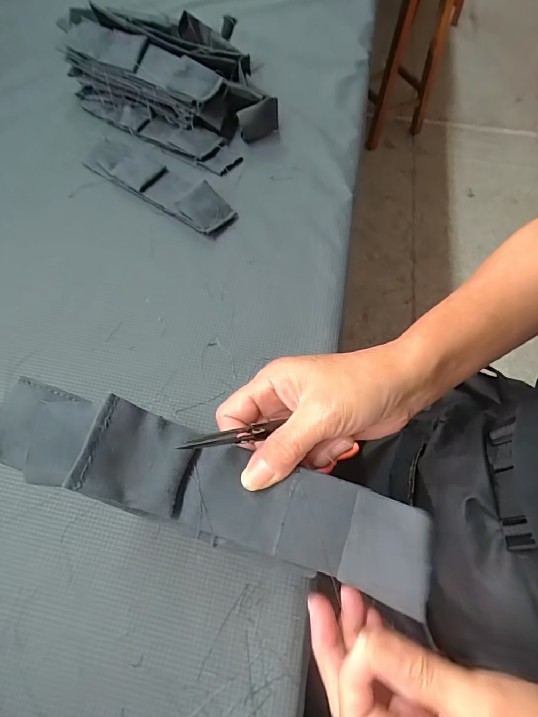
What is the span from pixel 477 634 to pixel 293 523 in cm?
16.5

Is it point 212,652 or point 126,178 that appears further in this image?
point 126,178

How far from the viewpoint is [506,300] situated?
0.250 metres

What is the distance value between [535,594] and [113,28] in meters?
0.742

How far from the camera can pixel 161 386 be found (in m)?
0.348

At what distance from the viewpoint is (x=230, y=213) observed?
442 millimetres

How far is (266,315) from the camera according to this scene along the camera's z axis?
387 millimetres

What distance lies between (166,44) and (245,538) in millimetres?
589

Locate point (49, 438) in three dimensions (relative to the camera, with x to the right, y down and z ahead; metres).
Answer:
(-0.110, 0.040, 0.201)

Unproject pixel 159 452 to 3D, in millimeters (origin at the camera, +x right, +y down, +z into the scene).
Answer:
(-55, 48, 202)

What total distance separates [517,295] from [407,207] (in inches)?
59.58

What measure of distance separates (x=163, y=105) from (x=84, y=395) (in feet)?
1.285

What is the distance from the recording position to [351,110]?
0.537 metres

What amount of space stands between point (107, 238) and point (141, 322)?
0.136 metres

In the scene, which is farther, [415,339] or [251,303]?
[251,303]

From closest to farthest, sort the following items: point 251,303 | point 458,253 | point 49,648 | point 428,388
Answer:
point 428,388, point 49,648, point 251,303, point 458,253

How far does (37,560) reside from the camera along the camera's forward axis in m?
0.282

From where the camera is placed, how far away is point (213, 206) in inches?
17.07

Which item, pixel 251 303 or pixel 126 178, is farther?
pixel 126 178

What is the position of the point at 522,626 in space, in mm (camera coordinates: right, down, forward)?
(151, 159, 237)

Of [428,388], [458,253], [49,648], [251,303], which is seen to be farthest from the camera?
[458,253]

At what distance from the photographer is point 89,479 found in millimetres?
183

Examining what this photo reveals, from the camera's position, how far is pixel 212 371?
356mm
